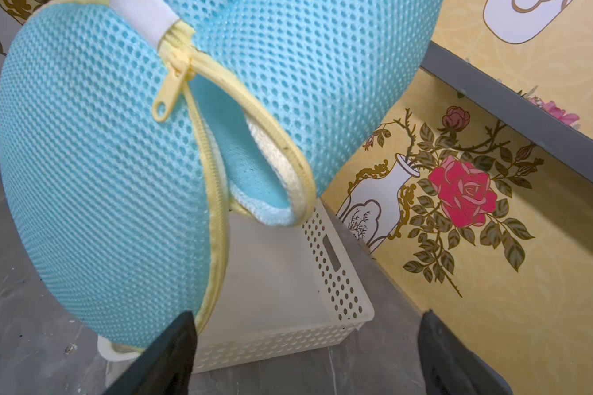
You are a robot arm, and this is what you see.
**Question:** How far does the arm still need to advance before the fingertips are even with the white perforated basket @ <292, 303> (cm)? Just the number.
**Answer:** 27.4

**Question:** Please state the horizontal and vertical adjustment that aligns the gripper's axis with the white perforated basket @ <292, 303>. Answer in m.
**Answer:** left 0.020 / down 0.331

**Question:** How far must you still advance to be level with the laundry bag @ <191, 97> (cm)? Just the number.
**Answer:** 4.7

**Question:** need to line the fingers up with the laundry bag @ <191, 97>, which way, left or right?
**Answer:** left

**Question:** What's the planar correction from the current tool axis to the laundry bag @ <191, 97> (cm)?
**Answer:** left 4.3 / up 5.6

